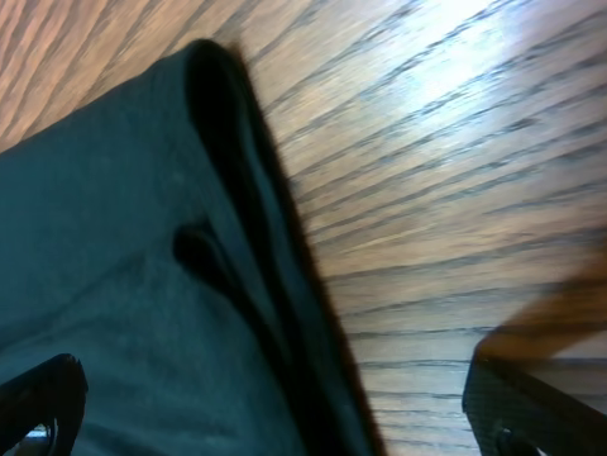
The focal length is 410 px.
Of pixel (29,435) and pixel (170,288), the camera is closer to pixel (29,435).
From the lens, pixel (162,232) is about 12.6cm away.
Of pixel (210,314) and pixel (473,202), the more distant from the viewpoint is pixel (210,314).
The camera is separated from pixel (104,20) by 11.6cm.
